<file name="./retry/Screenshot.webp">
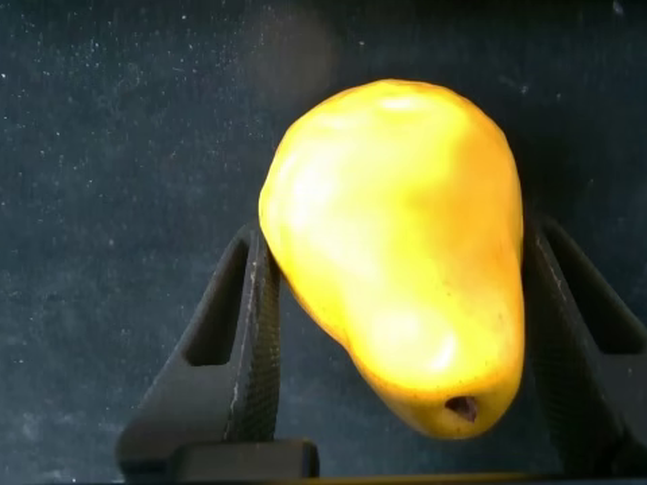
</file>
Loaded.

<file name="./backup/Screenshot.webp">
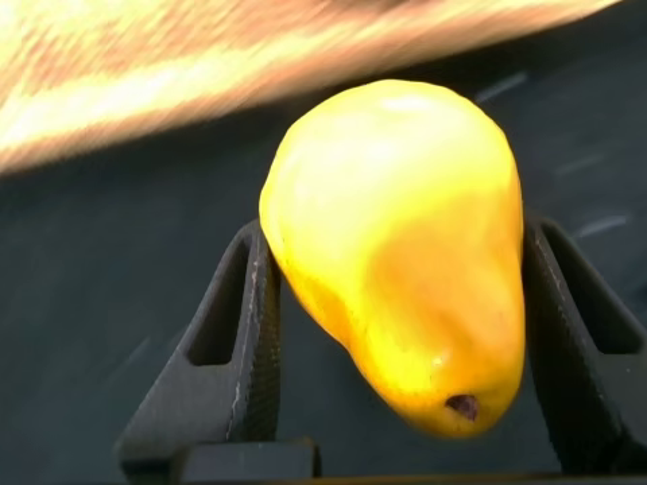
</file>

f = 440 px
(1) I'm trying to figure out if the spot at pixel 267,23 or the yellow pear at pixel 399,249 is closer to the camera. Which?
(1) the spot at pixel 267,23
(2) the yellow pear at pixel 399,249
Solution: (2) the yellow pear at pixel 399,249
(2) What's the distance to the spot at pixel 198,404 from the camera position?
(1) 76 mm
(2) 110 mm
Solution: (1) 76 mm
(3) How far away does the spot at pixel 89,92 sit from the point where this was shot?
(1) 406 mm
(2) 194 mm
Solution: (2) 194 mm
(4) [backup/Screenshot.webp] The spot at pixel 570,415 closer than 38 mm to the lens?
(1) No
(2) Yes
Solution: (1) No
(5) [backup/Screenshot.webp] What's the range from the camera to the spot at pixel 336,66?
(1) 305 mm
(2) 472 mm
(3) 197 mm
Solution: (3) 197 mm
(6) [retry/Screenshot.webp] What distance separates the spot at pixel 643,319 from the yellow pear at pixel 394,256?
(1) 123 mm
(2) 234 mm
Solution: (1) 123 mm
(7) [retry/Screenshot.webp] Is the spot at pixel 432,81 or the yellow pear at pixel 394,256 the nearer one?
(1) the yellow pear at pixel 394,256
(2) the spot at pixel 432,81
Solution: (1) the yellow pear at pixel 394,256
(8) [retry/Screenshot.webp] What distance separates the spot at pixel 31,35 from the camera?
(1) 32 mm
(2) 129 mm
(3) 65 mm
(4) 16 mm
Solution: (2) 129 mm
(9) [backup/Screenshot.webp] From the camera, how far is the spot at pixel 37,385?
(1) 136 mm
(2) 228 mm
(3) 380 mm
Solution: (2) 228 mm
